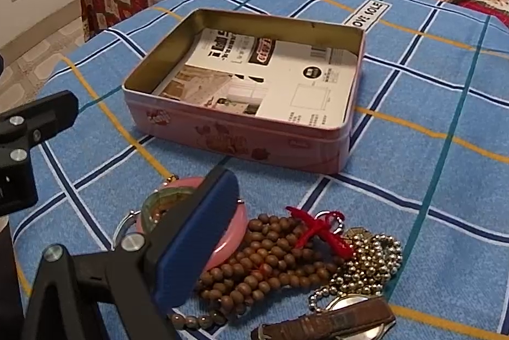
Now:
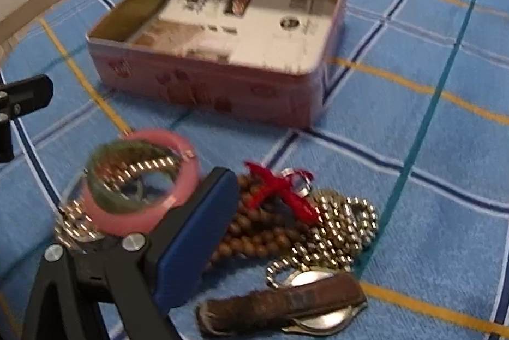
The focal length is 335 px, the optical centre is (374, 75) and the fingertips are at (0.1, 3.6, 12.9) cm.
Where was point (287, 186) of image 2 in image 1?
[325, 227]
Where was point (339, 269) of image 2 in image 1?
[371, 294]
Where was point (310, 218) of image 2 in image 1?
[345, 253]
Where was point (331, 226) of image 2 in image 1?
[364, 259]
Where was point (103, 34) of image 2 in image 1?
[138, 84]
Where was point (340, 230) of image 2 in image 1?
[372, 262]
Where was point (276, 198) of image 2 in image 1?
[315, 237]
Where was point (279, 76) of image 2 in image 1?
[312, 131]
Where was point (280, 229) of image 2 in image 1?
[319, 263]
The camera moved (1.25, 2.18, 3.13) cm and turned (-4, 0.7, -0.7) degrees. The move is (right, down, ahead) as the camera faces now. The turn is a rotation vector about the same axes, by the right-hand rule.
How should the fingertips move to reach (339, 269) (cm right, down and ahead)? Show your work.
Same point in image 1: (371, 294)
Lens distortion: too large to triangulate
Estimated depth: about 14.8 cm
Right of the camera: about -1.8 cm
Down from the camera: about 9.7 cm
From the fingertips = (right, down, depth) - fingertips = (-1.8, 9.7, 14.8) - (0.1, 3.6, 12.9) = (-1.9, 6.1, 1.9) cm
Between the fingers? no
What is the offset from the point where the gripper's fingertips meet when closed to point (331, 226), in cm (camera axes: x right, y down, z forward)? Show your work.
Same point in image 1: (364, 259)
Lens distortion: too large to triangulate
Estimated depth: about 16.0 cm
Right of the camera: about -2.2 cm
Down from the camera: about 7.8 cm
From the fingertips = (right, down, depth) - fingertips = (-2.2, 7.8, 16.0) - (0.1, 3.6, 12.9) = (-2.3, 4.2, 3.1) cm
Between the fingers? no
